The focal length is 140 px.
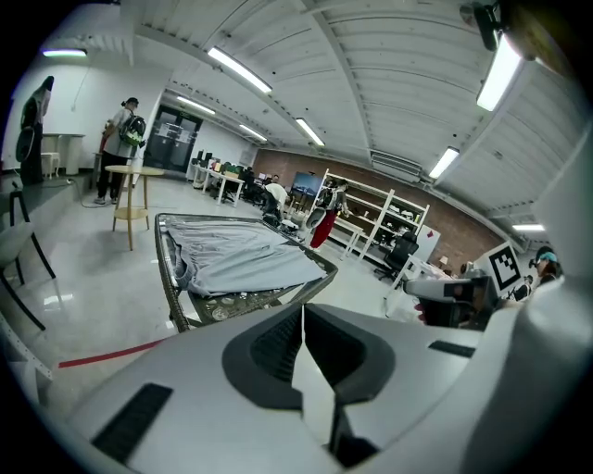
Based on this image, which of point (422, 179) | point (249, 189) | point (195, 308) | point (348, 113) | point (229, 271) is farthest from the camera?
point (249, 189)

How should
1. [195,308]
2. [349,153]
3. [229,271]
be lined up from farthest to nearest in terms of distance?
1. [349,153]
2. [229,271]
3. [195,308]

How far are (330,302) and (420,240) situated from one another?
10.126 feet

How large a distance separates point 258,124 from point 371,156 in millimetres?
4031

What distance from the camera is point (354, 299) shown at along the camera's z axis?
1.66m

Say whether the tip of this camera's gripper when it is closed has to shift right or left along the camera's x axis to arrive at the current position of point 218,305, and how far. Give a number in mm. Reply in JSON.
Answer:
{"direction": "left", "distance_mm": 177}

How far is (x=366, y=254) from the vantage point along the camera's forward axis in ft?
11.78

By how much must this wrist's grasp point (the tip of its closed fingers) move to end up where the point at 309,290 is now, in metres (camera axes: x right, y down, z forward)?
(0.025, 0.112, 0.306)

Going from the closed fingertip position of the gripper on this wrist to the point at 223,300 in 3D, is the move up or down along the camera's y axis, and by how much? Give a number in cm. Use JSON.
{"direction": "down", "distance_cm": 8.7}

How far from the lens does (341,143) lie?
3.64 metres

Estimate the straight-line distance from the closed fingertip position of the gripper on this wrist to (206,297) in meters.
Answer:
0.26

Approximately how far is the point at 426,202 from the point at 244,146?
22.275 ft

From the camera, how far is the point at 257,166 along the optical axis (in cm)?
606.5

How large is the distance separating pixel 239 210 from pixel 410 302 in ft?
14.24

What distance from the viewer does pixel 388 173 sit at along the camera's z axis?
3.58 meters

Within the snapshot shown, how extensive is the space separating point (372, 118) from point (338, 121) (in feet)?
2.84

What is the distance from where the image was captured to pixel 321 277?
51.8 cm

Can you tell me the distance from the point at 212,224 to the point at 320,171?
4.85 meters

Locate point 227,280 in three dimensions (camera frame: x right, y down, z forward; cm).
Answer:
(-17.5, 10.8, 31.2)

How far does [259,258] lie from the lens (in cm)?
46.9

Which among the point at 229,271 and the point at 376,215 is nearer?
the point at 229,271

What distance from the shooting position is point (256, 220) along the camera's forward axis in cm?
87.8

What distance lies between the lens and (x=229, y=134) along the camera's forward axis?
4.25 meters

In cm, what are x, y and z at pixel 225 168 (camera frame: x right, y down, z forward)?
(-178.3, -167.0, 296.4)

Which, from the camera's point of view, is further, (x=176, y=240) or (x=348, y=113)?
(x=348, y=113)

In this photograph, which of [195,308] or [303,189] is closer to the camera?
[195,308]

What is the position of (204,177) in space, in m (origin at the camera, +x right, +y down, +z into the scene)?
(-3.242, -2.040, 4.037)
